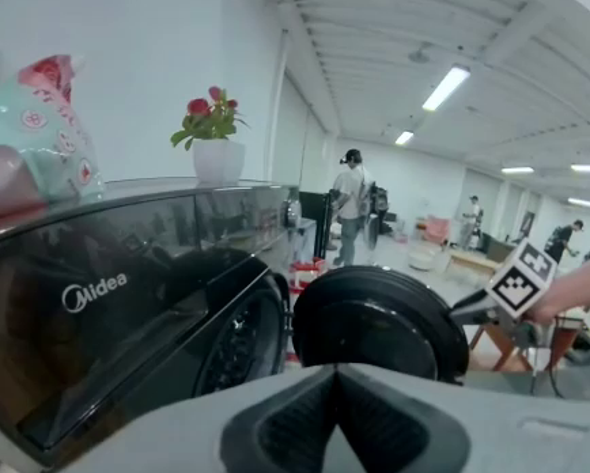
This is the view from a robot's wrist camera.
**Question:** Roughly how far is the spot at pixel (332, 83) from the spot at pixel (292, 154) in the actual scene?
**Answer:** 1.34 m

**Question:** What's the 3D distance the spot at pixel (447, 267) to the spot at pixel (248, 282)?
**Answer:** 3.62 m

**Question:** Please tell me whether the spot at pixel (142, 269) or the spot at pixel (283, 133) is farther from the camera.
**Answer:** The spot at pixel (283, 133)

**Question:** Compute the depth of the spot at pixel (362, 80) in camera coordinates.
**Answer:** 2.55 m

